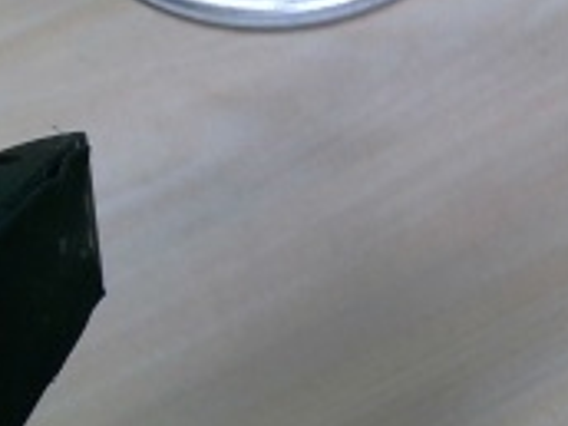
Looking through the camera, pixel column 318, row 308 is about 7 in away.
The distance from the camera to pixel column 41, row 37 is 8 in.
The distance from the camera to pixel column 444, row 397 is 7 in.
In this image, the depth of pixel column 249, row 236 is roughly 8 in.
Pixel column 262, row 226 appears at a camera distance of 8 in.
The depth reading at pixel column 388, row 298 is 7 in.
